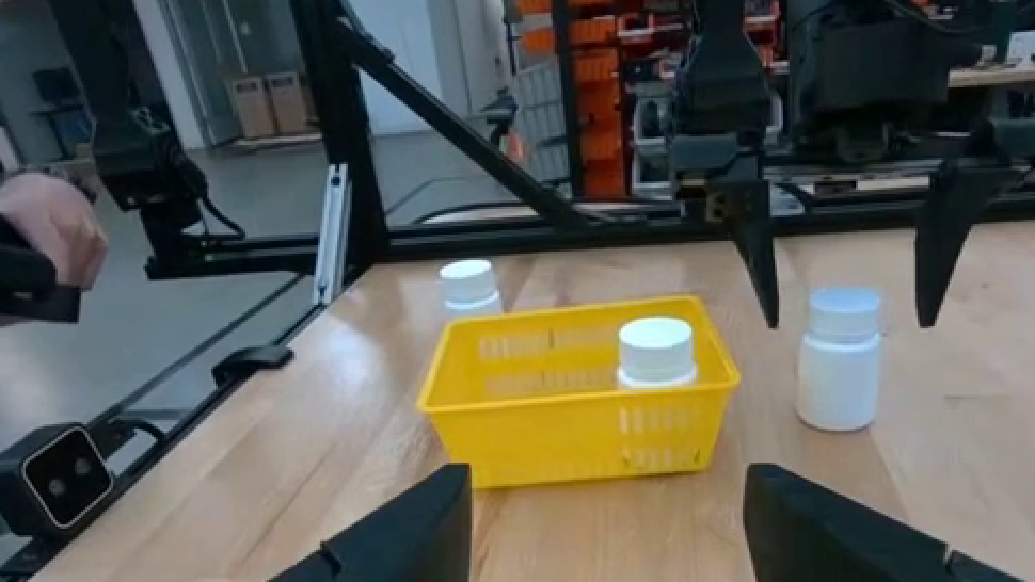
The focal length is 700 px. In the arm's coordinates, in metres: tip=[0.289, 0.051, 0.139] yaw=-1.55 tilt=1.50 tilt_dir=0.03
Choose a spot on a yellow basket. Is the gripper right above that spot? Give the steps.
Yellow basket: at (523, 401)
Going straight down, the gripper lands: below the picture
Error right in the picture ~ -0.030 m
Error up in the picture ~ 0.198 m
Picture right, in the arm's axes = (cos(yaw), sin(yaw)) = (cos(-1.55), sin(-1.55)) = (0.021, -1.000)
Picture up, in the arm's axes = (-sin(yaw), cos(yaw)) = (1.000, 0.021)
Move = error right * picture right + error up * picture up = -0.030 * (0.021, -1.000) + 0.198 * (1.000, 0.021) = (0.197, 0.034) m
Target = tip + move = (0.289, 0.051) + (0.197, 0.034) = (0.486, 0.085) m
Distance to move = sqrt(0.197**2 + 0.034**2) = 0.200 m
Lined up (within 0.02 m)? 0.200 >= 0.02, so no
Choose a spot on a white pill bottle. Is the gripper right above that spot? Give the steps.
White pill bottle: at (841, 344)
Going straight down, the gripper lands: below the picture
Error right in the picture ~ 0.130 m
Error up in the picture ~ 0.232 m
Picture right, in the arm's axes = (cos(yaw), sin(yaw)) = (cos(-1.55), sin(-1.55)) = (0.021, -1.000)
Picture up, in the arm's axes = (-sin(yaw), cos(yaw)) = (1.000, 0.021)
Move = error right * picture right + error up * picture up = 0.130 * (0.021, -1.000) + 0.232 * (1.000, 0.021) = (0.235, -0.125) m
Target = tip + move = (0.289, 0.051) + (0.235, -0.125) = (0.524, -0.074) m
Distance to move = sqrt(0.235**2 + (-0.125)**2) = 0.266 m
Lined up (within 0.02 m)? 0.266 >= 0.02, so no
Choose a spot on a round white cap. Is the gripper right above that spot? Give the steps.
Round white cap: at (656, 359)
Going straight down, the gripper lands: below the picture
Error right in the picture ~ 0.033 m
Error up in the picture ~ 0.208 m
Picture right, in the arm's axes = (cos(yaw), sin(yaw)) = (cos(-1.55), sin(-1.55)) = (0.021, -1.000)
Picture up, in the arm's axes = (-sin(yaw), cos(yaw)) = (1.000, 0.021)
Move = error right * picture right + error up * picture up = 0.033 * (0.021, -1.000) + 0.208 * (1.000, 0.021) = (0.209, -0.029) m
Target = tip + move = (0.289, 0.051) + (0.209, -0.029) = (0.498, 0.022) m
Distance to move = sqrt(0.209**2 + (-0.029)**2) = 0.211 m
Lined up (within 0.02 m)? 0.211 >= 0.02, so no
